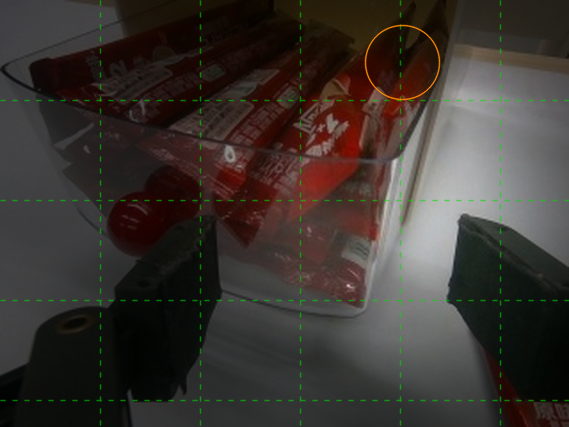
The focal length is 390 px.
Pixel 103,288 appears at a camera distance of 160 millimetres.
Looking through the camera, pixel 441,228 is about 177 millimetres away.
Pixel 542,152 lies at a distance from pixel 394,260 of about 131 millimetres.
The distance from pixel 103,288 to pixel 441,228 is 150 millimetres.
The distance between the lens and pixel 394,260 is 165 millimetres.
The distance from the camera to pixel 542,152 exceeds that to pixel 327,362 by 86 millimetres.
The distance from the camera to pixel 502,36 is 1328 millimetres.
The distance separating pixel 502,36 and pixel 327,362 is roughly 1570 millimetres.
